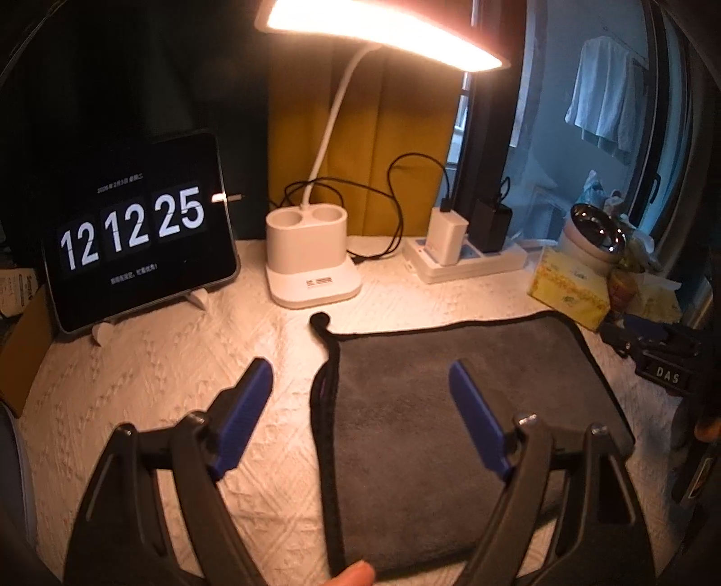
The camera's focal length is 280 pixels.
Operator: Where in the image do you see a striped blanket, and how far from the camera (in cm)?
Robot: not in the image
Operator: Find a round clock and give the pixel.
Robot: round clock not found
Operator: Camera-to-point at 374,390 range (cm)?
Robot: around 20.2 cm
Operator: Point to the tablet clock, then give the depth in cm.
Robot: 135,230, 22.1 cm
